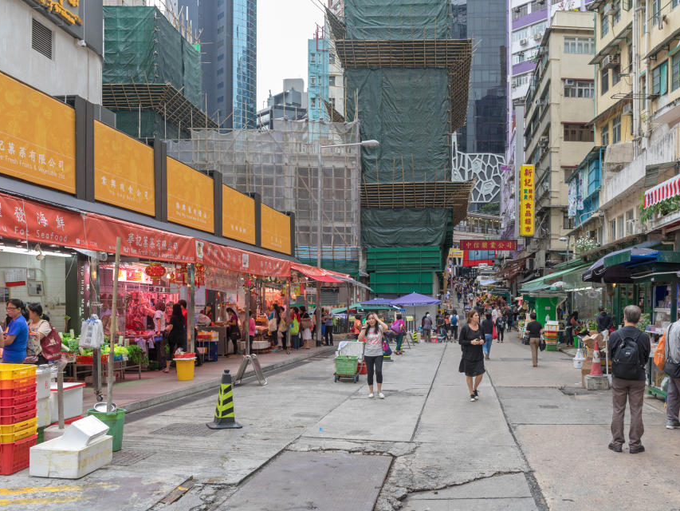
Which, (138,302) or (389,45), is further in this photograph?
(389,45)

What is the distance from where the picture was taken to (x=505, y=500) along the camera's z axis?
5988 millimetres

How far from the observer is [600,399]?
1228cm

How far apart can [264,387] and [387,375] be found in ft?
14.3

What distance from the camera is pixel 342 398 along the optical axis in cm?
1275

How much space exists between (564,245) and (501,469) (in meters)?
39.3

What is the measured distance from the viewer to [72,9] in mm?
20520

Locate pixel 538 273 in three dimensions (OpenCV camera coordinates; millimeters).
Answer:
(14280, 1290, 46919)

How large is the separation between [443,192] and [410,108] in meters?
6.68

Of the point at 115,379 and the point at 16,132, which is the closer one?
the point at 16,132

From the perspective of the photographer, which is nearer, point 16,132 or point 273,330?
point 16,132

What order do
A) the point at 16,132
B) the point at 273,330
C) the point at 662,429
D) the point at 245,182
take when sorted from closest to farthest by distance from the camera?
the point at 662,429 < the point at 16,132 < the point at 273,330 < the point at 245,182

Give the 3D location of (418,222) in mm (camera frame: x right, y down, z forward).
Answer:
(5599, -2347, 46332)

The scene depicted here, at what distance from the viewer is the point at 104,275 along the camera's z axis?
53.2 ft

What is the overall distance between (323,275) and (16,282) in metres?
12.7

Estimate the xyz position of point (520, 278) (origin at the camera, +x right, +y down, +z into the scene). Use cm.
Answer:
(1616, 204, 5850)

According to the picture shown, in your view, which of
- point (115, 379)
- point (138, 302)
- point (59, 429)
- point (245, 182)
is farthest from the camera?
point (245, 182)

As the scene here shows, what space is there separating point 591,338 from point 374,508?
428 inches

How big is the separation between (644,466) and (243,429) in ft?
17.0

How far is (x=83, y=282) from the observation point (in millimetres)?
13425

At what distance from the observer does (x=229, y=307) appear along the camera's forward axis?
2267 centimetres

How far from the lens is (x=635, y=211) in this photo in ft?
77.2

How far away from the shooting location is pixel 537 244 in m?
49.1
